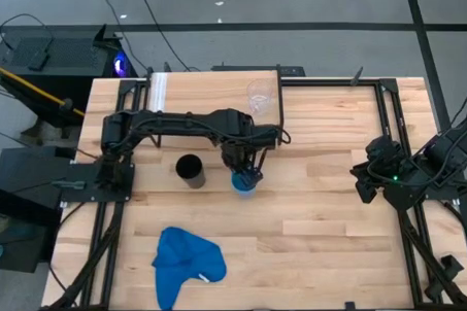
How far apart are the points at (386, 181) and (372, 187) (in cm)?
4.3
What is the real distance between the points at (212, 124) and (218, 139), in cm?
3.6
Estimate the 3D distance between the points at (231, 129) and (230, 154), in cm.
12.6
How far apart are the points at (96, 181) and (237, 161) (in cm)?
39.9
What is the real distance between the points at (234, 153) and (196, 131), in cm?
14.5
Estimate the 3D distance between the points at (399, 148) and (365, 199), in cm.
16.7
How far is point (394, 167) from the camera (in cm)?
70.5
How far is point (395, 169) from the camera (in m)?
0.705
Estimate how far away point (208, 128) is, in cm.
70.9
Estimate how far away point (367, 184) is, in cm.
71.2
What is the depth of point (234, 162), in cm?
85.4
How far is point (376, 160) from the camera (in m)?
0.701
